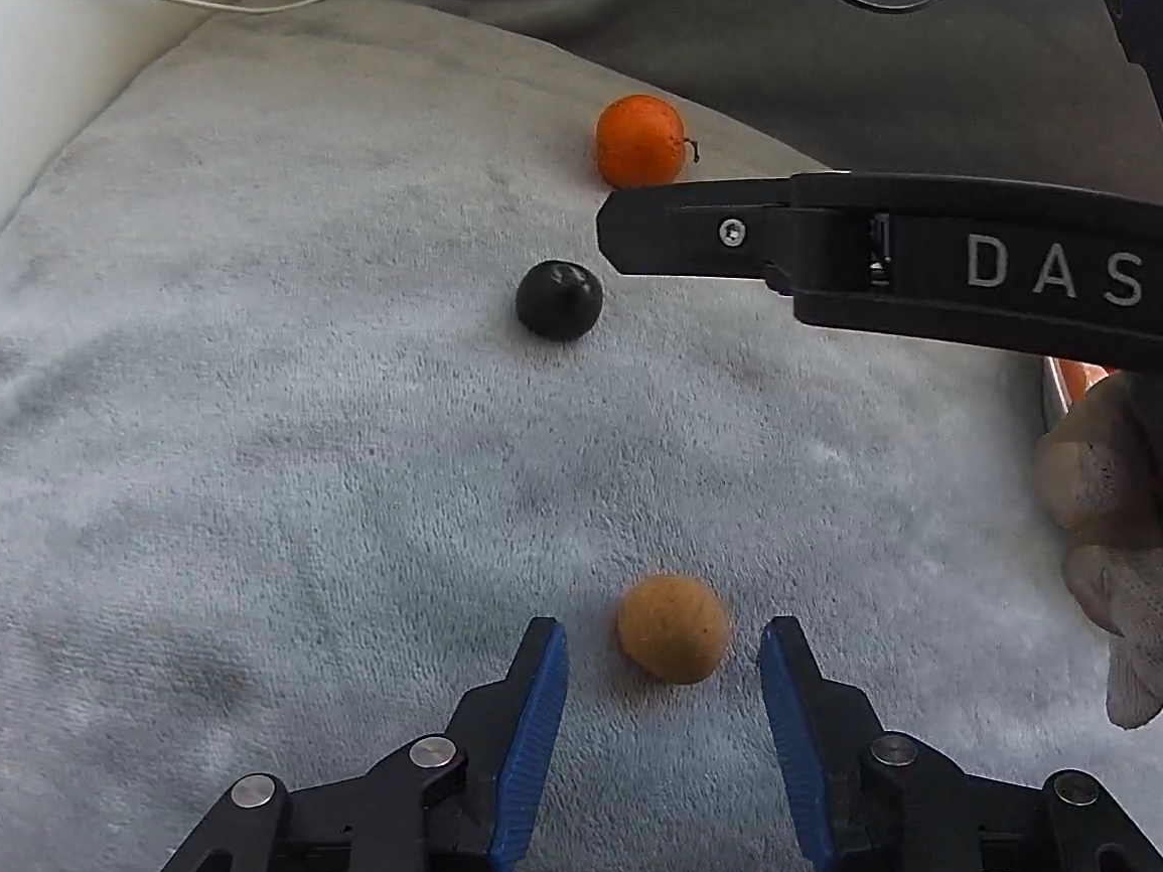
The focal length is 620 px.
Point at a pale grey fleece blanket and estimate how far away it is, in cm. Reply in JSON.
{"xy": [240, 474], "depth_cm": 12.0}
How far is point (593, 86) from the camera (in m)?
0.224
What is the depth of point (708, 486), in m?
0.176
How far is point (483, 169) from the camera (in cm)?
18.3
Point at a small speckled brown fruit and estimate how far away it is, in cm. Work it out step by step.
Location: (671, 620)
Edges: (617, 623), (728, 634)
Span in pixels = sqrt((728 - 617)**2 + (634 - 623)**2) = 112 px
Physical span ~ 2.6 cm
Depth = focal length * physical span / span in pixels = 620 * 2.6 / 112 = 14.4 cm
